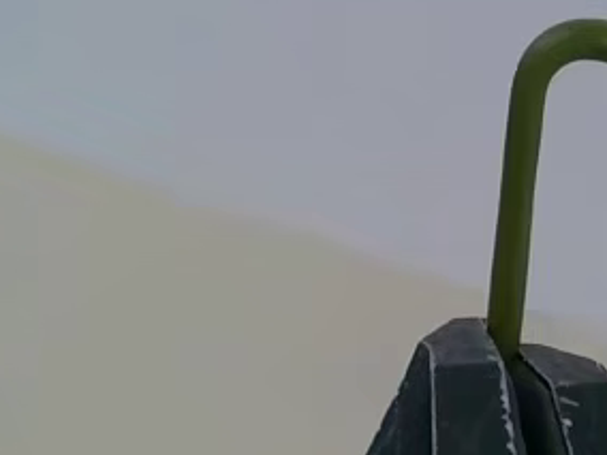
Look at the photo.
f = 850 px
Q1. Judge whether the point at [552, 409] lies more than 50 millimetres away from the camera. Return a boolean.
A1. True

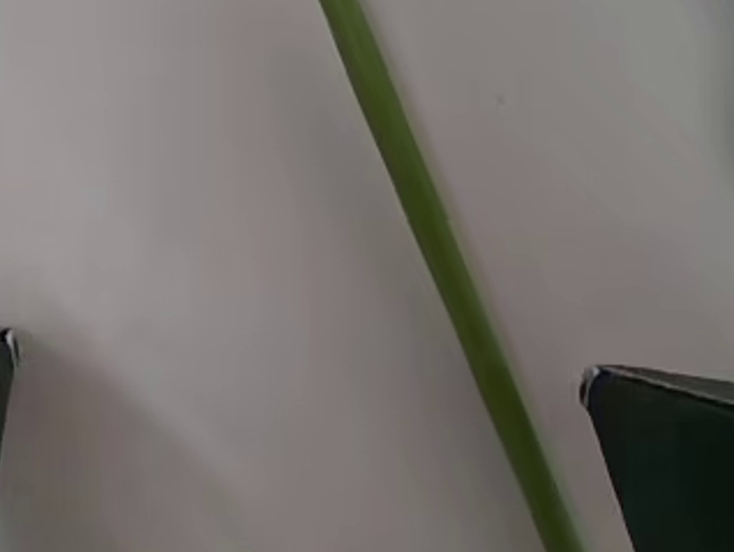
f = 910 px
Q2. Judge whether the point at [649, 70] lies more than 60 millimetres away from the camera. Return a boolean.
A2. True

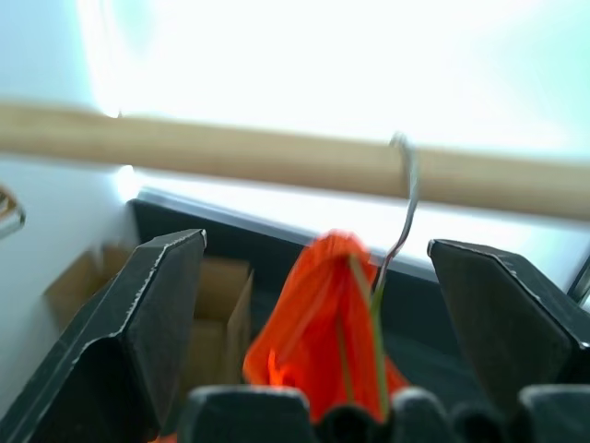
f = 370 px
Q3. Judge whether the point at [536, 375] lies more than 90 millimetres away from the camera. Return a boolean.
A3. False

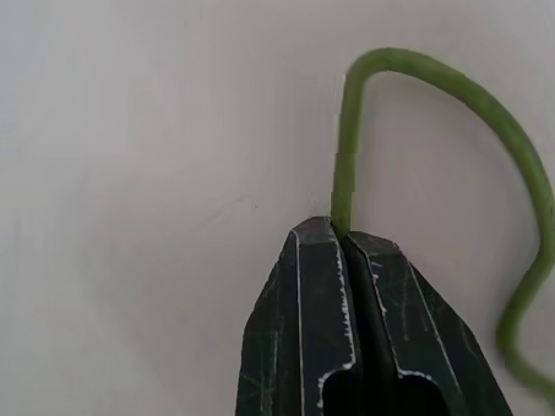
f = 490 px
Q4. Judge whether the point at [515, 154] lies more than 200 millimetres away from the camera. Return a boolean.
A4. False

